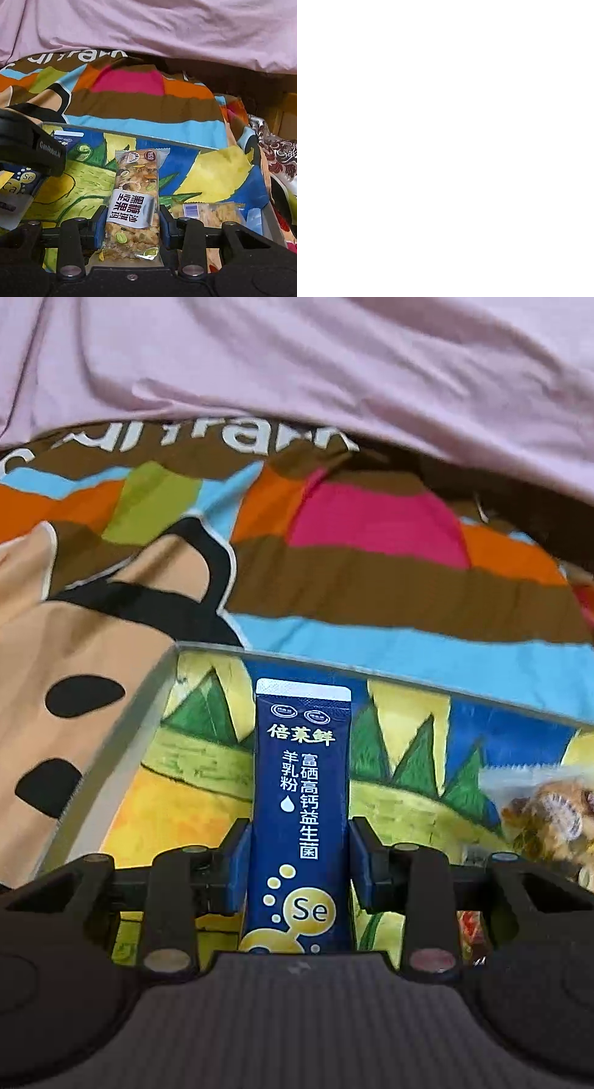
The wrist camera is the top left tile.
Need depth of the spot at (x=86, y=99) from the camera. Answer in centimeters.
38.8 centimeters
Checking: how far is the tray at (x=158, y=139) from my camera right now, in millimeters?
318 millimeters
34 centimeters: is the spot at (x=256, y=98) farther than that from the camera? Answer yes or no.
Yes
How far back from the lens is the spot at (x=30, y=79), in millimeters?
394 millimeters
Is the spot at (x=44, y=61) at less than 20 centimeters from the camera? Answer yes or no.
No
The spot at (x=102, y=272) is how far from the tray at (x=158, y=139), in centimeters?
27.0 centimeters
